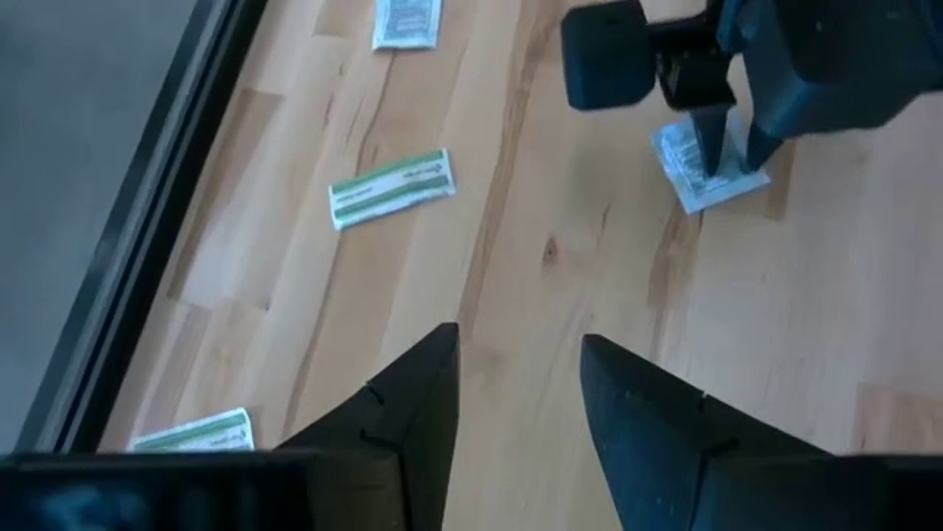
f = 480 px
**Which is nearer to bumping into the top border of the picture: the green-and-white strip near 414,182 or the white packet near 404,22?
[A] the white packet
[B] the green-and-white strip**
[A] the white packet

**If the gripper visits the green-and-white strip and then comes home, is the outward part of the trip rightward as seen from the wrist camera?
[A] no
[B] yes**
[A] no

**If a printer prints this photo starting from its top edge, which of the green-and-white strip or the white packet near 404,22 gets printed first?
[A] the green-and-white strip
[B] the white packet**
[B] the white packet

